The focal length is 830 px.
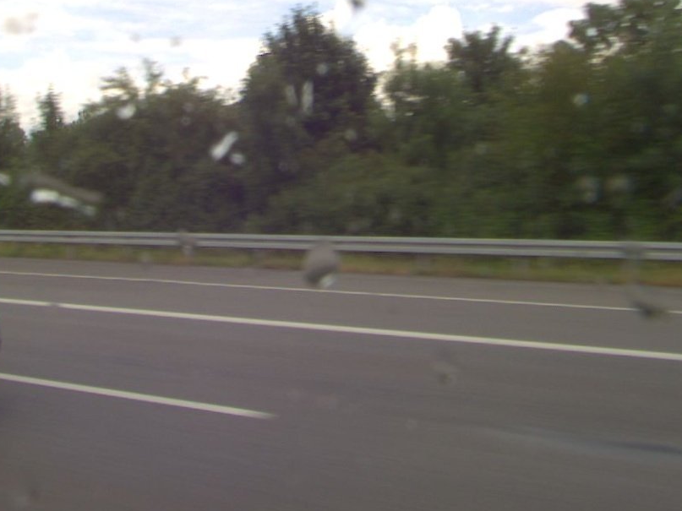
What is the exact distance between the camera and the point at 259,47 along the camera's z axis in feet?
138

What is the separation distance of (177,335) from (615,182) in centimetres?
1980

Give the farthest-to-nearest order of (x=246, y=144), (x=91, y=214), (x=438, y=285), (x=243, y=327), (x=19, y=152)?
1. (x=19, y=152)
2. (x=246, y=144)
3. (x=91, y=214)
4. (x=438, y=285)
5. (x=243, y=327)

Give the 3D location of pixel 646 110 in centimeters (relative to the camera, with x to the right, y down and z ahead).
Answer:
(905, -425, 2628)

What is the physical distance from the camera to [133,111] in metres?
33.4

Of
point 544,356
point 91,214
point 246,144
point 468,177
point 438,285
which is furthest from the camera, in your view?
point 246,144

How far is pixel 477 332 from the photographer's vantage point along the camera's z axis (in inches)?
386

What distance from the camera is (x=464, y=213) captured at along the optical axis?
26.9 meters

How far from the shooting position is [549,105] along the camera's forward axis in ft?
87.0

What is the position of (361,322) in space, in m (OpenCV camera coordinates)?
(0.22, 0.79, 10.53)

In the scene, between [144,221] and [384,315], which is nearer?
[384,315]

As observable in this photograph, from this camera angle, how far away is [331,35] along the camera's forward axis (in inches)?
1607

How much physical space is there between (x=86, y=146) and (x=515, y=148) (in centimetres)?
1645

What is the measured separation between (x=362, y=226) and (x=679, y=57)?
33.9 feet

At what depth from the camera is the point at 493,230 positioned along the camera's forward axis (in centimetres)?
2613

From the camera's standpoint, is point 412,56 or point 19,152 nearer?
point 412,56

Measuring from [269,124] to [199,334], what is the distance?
68.5 ft

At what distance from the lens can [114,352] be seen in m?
8.22

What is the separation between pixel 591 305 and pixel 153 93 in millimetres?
25313

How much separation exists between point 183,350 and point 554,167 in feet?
67.4

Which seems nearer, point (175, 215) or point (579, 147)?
point (579, 147)

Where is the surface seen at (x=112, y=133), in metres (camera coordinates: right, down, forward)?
(-9.28, -4.76, 32.60)

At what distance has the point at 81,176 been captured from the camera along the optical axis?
105ft
